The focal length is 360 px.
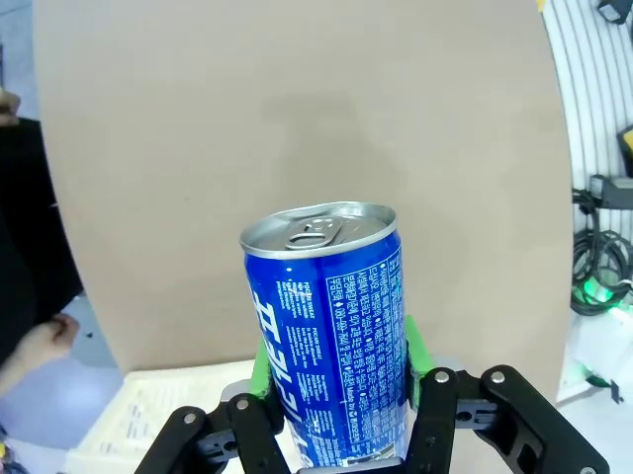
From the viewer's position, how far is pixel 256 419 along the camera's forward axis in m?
0.10

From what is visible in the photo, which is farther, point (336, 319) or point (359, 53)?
point (359, 53)

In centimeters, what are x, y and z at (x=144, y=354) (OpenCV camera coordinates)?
(-22.9, 12.7, 40.8)

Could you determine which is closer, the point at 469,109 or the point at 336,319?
the point at 336,319

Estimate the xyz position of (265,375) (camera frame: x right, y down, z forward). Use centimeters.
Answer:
(-2.0, 4.2, 11.8)

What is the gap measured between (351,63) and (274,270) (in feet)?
0.94

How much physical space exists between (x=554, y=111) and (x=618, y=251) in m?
0.30

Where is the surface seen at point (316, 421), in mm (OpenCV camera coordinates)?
(-2, 55, 109)

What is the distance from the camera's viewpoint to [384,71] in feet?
1.02

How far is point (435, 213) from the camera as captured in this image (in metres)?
0.35

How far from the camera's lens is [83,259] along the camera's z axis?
37.4 cm

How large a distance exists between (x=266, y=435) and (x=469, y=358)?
1.216 ft

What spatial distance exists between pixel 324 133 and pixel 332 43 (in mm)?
92

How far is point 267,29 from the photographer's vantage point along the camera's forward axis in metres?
0.30

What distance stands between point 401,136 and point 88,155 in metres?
0.35

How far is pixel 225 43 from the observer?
305 mm

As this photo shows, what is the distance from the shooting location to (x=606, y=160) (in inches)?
17.04

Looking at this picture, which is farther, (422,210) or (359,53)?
(422,210)

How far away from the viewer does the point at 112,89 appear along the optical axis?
0.32 m

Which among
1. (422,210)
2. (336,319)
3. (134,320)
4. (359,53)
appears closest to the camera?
(336,319)

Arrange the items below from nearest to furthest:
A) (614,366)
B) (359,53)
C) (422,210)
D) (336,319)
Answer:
(336,319)
(359,53)
(422,210)
(614,366)

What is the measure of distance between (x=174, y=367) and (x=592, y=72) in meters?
0.75

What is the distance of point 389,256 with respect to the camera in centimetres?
10.1
